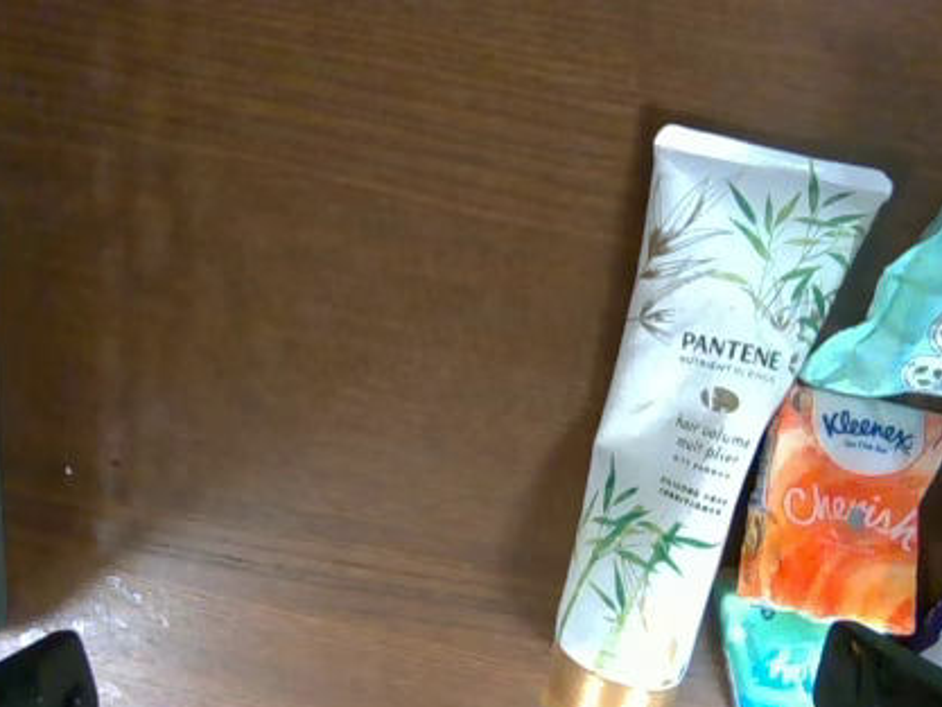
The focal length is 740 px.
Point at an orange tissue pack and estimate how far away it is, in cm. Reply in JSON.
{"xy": [852, 459], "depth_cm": 23.9}
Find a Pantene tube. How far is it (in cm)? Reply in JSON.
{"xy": [762, 213], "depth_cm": 23.4}
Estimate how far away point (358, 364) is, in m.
0.286
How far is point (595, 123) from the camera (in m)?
0.254
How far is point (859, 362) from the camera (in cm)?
23.7
